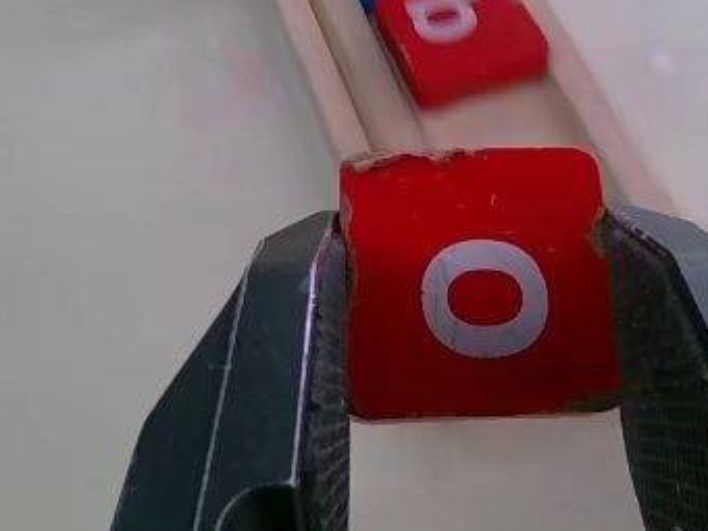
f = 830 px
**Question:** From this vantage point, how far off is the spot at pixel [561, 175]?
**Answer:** 99 millimeters

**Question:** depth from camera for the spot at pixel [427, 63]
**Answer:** 173 millimeters

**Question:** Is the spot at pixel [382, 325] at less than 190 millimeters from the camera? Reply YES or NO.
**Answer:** YES

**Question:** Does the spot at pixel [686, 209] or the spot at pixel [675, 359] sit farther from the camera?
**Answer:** the spot at pixel [686, 209]

